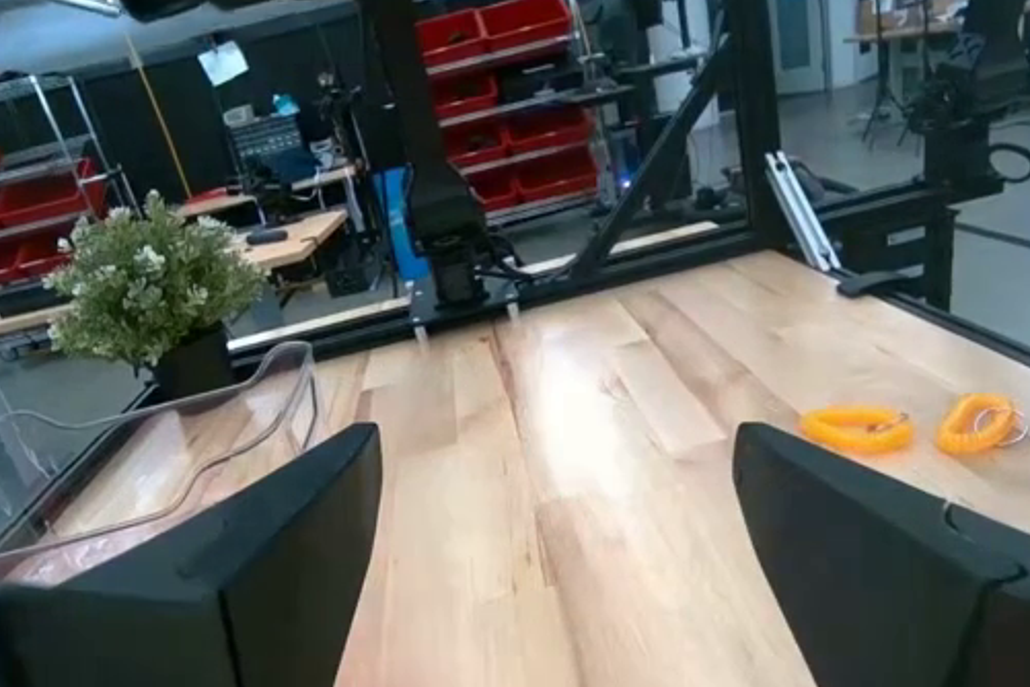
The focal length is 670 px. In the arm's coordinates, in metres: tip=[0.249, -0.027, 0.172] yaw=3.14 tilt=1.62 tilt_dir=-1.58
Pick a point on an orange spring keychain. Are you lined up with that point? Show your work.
Orange spring keychain: at (852, 428)
Spot straight below the gripper: below the picture
Offset right in the picture ~ 0.178 m
Offset up in the picture ~ 0.282 m
Picture right, in the arm's axes = (cos(yaw), sin(yaw)) = (cos(3.14), sin(3.14)) = (-1.000, 0.002)
Picture up, in the arm's axes = (-sin(yaw), cos(yaw)) = (-0.002, -1.000)
Move = offset right * picture right + offset up * picture up = 0.178 * (-1.000, 0.002) + 0.282 * (-0.002, -1.000) = (-0.179, -0.282) m
New position = tip + move = (0.249, -0.027) + (-0.179, -0.282) = (0.070, -0.309) m
Distance to move = sqrt((-0.179)**2 + (-0.282)**2) = 0.334 m
Lined up (within 0.02 m)? 0.334 >= 0.02, so no
